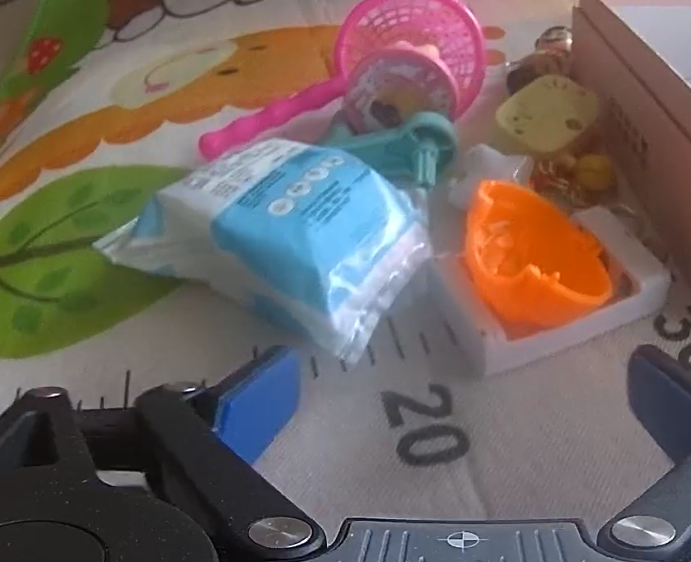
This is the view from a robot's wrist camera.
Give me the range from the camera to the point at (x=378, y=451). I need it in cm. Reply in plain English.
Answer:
Roughly 18 centimetres from the viewpoint.
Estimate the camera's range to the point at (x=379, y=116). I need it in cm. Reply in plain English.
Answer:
29 centimetres or so.
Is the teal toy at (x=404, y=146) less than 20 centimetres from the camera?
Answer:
no
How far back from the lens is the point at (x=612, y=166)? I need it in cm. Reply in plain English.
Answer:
About 25 centimetres.
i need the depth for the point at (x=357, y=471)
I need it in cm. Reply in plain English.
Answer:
It's 18 centimetres away.
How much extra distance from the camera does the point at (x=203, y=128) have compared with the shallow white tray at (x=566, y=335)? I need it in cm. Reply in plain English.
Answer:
Roughly 15 centimetres.
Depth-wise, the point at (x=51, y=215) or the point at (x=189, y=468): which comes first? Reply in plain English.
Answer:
The point at (x=189, y=468) sits closer.
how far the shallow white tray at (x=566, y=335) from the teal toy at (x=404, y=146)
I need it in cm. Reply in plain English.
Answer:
Roughly 12 centimetres in a straight line.
